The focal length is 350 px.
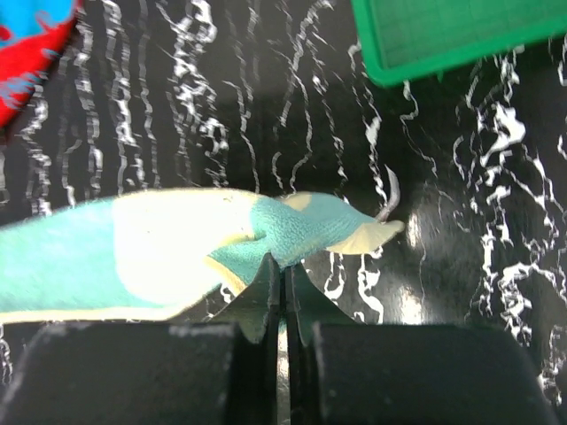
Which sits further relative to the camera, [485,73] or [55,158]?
[55,158]

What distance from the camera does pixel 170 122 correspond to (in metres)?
0.438

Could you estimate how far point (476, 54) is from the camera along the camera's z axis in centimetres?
27.6

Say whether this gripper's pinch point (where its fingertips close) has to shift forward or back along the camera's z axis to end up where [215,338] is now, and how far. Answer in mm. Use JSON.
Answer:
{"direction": "back", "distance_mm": 108}

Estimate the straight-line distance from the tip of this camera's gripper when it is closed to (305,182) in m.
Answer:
0.248

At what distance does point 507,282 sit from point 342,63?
0.910ft

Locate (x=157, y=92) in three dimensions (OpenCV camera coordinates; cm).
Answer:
(-16.6, -15.8, 44.1)

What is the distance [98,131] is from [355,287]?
398mm

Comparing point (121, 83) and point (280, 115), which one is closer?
point (280, 115)

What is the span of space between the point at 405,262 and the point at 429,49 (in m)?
0.216

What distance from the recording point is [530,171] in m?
0.322

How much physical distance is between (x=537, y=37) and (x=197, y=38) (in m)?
0.348

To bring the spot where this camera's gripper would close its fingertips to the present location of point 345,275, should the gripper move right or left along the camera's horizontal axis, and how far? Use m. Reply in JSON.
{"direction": "right", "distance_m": 0.066}

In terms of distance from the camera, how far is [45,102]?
500mm

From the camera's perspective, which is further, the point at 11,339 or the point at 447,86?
the point at 447,86

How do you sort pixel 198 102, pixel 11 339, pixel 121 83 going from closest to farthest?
1. pixel 11 339
2. pixel 198 102
3. pixel 121 83

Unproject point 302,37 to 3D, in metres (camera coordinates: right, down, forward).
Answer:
(0.017, -0.196, 0.379)

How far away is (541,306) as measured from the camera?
32.7cm

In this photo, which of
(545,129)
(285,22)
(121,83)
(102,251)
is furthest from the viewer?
(121,83)

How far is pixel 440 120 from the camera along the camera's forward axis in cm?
34.3

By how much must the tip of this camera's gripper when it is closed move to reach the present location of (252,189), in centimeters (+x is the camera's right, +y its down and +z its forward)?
(-3.8, -5.0, 26.1)

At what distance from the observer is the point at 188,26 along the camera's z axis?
0.421m

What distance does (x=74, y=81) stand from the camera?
18.93 inches

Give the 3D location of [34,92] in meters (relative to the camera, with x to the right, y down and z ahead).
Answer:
(-0.372, -0.183, 0.506)

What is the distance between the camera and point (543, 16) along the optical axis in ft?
1.012

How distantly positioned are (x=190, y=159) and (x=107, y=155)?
0.435 ft

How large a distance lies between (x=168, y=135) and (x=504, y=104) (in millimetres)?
374
